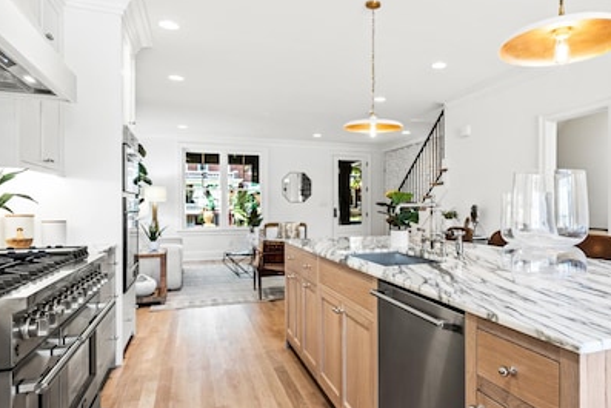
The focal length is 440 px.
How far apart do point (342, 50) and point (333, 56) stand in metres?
0.20

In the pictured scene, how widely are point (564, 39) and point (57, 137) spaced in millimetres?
3007

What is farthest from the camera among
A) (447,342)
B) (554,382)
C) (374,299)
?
(374,299)

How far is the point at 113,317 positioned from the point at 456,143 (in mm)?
4688

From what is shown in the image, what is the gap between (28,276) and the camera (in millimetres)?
1675

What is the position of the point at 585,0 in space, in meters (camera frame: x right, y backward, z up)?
(2.08, -3.03, 1.51)

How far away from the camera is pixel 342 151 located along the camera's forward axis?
1048 cm

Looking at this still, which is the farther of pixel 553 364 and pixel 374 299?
pixel 374 299

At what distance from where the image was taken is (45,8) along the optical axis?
297 cm

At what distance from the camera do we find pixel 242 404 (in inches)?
102

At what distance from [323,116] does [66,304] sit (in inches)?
234

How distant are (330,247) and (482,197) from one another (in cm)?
345

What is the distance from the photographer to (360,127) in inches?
146

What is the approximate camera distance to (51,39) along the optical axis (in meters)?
2.96

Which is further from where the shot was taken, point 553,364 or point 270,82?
point 270,82

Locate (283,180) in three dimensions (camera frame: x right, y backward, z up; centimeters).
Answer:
(-41, -1014, 51)

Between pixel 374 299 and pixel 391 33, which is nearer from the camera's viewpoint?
pixel 374 299

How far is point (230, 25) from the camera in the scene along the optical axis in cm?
386

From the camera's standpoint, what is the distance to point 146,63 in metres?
4.96

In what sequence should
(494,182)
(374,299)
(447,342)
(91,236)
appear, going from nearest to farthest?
1. (447,342)
2. (374,299)
3. (91,236)
4. (494,182)

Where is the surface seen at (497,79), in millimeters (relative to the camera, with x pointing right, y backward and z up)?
(2262, -4908, 1460)

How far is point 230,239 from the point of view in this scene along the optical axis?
9.79 m

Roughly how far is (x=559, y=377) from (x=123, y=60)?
3.61 meters
